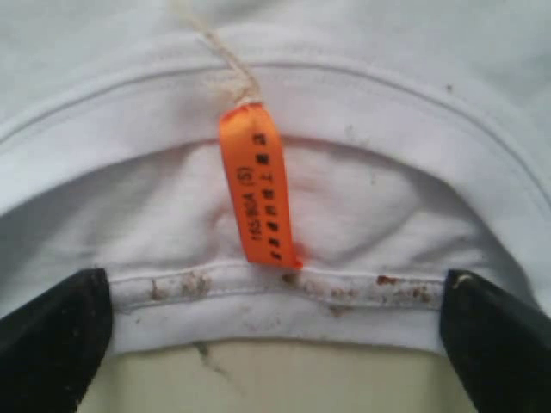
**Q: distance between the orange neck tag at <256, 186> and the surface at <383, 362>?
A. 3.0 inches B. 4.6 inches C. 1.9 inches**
A.

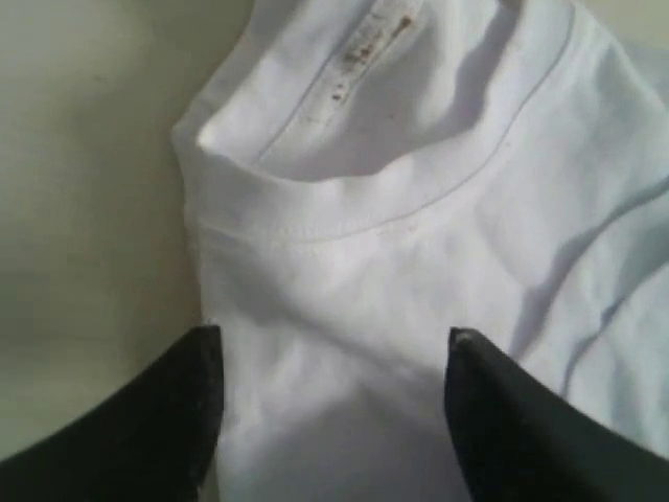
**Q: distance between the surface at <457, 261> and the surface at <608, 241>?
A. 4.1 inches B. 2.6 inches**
B.

